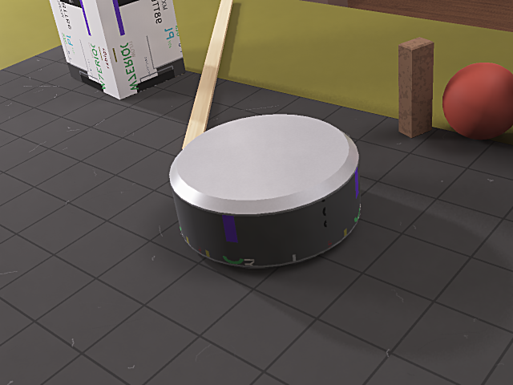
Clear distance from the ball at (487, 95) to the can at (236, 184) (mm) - 66 mm
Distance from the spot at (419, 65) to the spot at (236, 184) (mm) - 129 mm
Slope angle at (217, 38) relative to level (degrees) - 0°
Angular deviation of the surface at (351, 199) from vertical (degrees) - 0°
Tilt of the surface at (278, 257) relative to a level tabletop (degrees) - 90°
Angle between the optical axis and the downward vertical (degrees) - 58°
